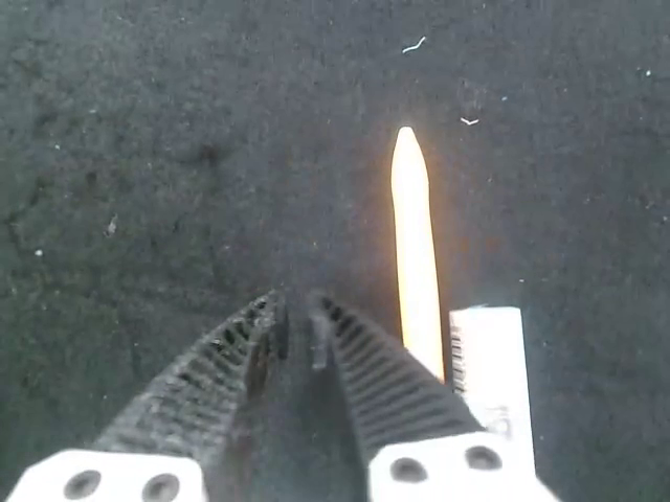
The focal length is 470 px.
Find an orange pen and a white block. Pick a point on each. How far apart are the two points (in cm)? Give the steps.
Orange pen: at (412, 241), depth ≈ 13.8 cm
White block: at (490, 365), depth ≈ 13.1 cm
Offset in the image plane ≈ 3.9 cm
Depth offset = 13.8 - 13.1 = 0.7 cm
Total distance = sqrt(offset in the image plane^2 + depth offset^2) = sqrt(3.9^2 + 0.7^2) = 4.0 cm
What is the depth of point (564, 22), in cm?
16.2
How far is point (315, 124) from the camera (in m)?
0.15
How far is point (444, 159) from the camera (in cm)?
15.4
